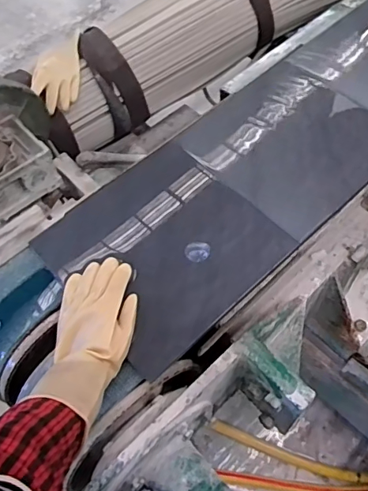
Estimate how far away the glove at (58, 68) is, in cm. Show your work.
Edge pixels: (77, 31), (51, 114)
Actual span ≈ 20.0 cm
Span in pixels = sqrt((77 - 51)^2 + (114 - 31)^2) = 87 px
Focal length ≈ 460 px
Depth = focal length * actual span / span in pixels = 460 * 20.0 / 87 = 105.7 cm
